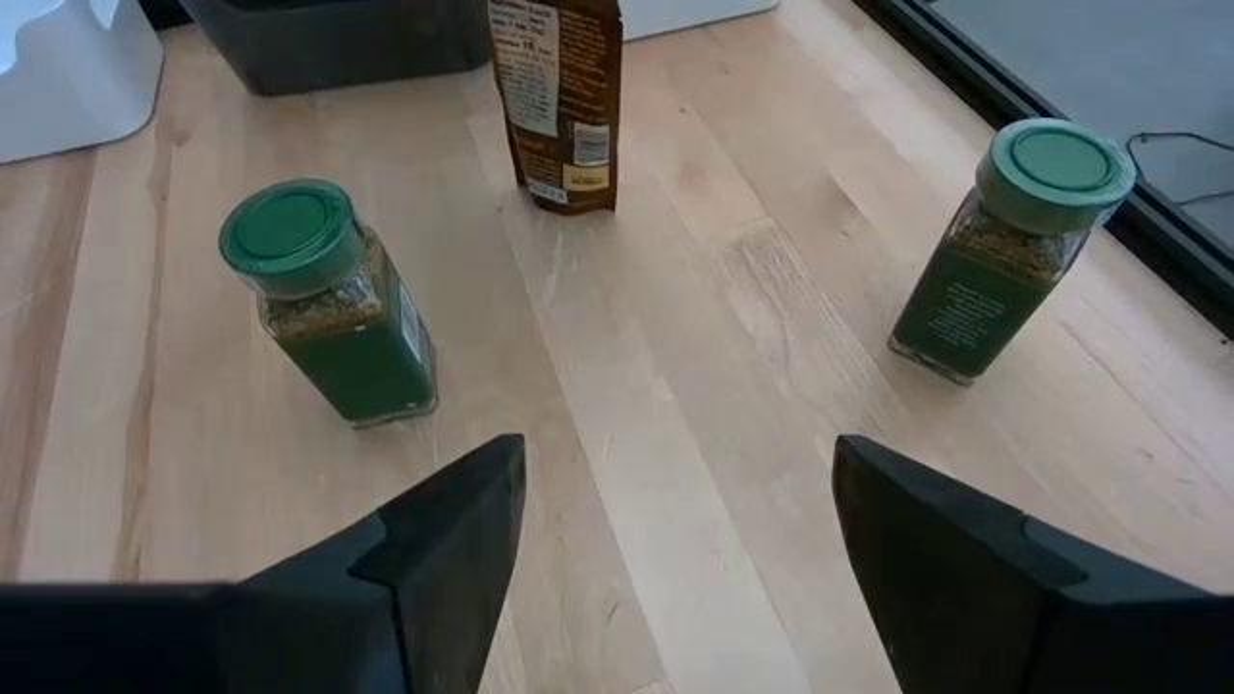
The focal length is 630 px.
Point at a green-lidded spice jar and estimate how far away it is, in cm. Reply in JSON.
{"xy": [1055, 174], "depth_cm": 20.3}
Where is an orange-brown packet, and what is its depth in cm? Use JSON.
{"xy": [554, 35], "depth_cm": 28.7}
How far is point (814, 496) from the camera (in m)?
0.256
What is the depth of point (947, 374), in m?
0.281
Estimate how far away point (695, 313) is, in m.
0.312
